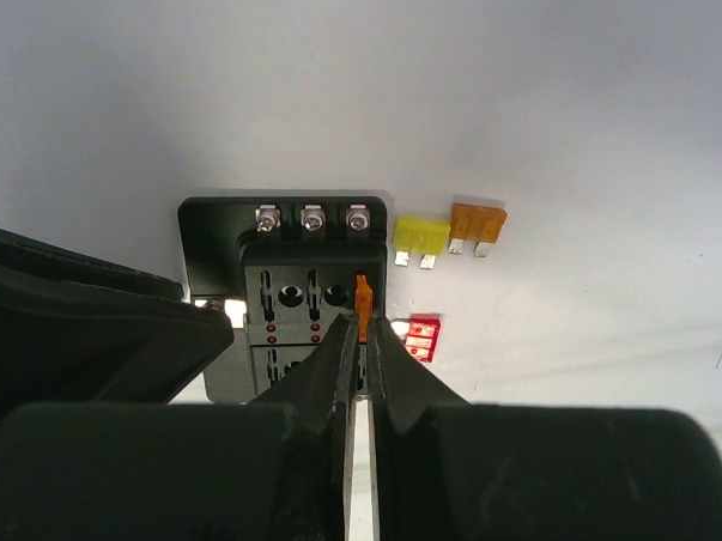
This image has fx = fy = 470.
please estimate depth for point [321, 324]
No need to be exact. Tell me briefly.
The camera is separated from point [321, 324] by 16 centimetres.
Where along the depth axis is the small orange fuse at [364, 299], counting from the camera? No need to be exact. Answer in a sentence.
The distance between the lens and the small orange fuse at [364, 299] is 15 centimetres.
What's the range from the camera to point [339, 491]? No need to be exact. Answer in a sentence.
The distance from the camera to point [339, 491] comes out to 6 centimetres.
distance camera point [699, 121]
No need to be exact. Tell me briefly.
Point [699, 121] is at a depth of 16 centimetres.
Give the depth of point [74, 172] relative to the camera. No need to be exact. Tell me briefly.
Point [74, 172] lies at roughly 16 centimetres from the camera.
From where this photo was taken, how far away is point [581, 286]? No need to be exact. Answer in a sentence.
From the viewpoint of this photo, point [581, 286] is 18 centimetres away.
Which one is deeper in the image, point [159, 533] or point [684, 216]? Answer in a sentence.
From the camera's viewpoint, the farther of point [684, 216] and point [159, 533] is point [684, 216].
